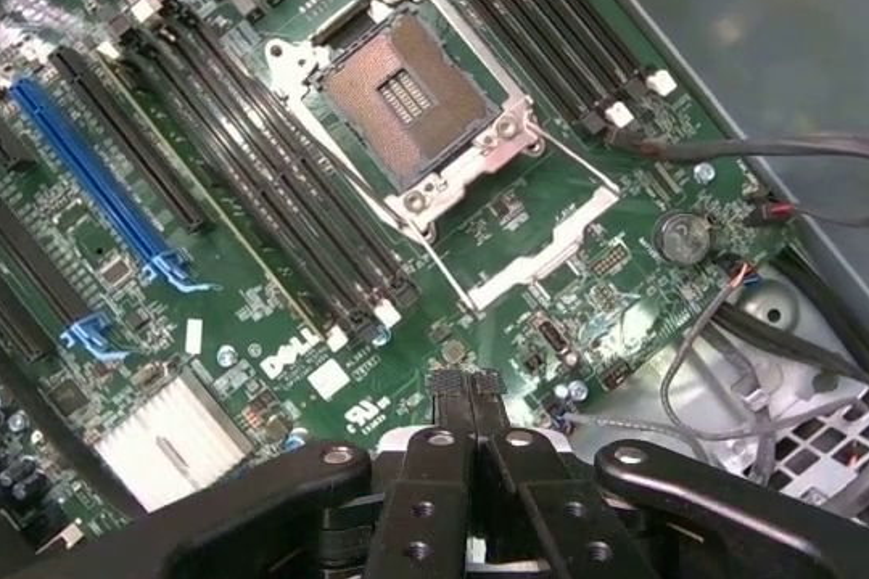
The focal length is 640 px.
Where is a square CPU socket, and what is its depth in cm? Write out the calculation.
Position in the image: (414, 108)
Endpoints: (363, 44), (452, 154)
Size in the image = √((452 − 363)² + (154 − 44)²) = 141 px
Actual size ≈ 5.7 cm
Depth = focal length × actual size ÷ size in the image = 640 × 5.7 ÷ 141 = 25.9 cm
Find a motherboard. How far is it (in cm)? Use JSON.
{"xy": [267, 163], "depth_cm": 25.1}
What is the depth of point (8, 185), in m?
0.255
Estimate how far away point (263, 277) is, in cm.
25.4
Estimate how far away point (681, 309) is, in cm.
25.5
